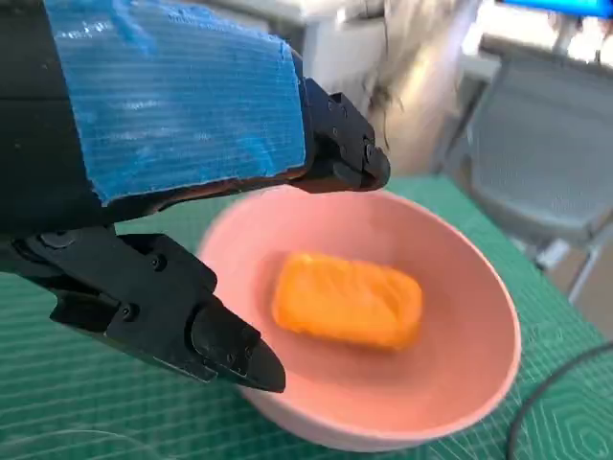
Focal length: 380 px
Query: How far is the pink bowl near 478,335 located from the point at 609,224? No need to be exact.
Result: The distance is about 1005 millimeters.
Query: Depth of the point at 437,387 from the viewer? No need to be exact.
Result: Around 233 millimeters.
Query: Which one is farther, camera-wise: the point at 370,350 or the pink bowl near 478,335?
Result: I'd go with the point at 370,350.
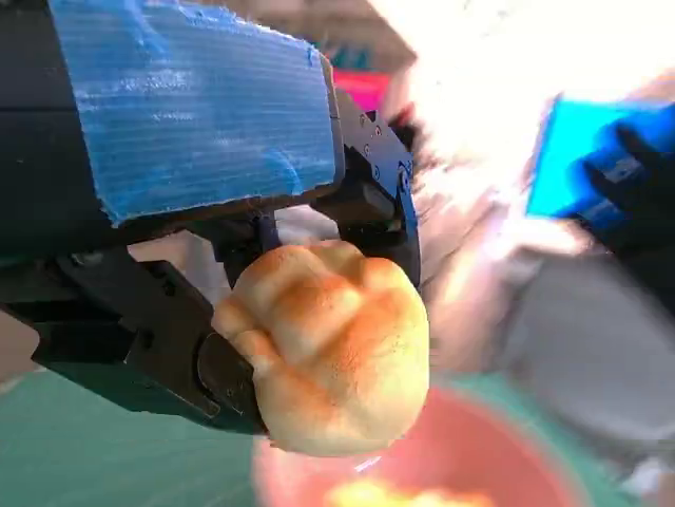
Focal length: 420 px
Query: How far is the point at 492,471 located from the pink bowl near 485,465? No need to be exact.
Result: The distance is about 6 millimeters.
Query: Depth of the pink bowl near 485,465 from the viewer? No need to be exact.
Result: Around 305 millimeters.
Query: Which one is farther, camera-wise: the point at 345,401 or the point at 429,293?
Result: I'd go with the point at 429,293.
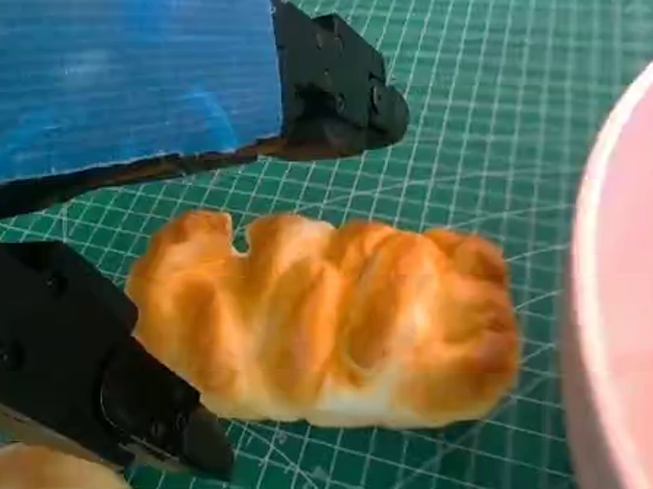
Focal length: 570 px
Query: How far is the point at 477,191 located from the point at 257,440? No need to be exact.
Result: The distance is about 125 millimeters.
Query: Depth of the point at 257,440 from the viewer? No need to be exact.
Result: Around 176 millimeters.
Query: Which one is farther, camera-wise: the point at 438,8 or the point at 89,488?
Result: I'd go with the point at 438,8.
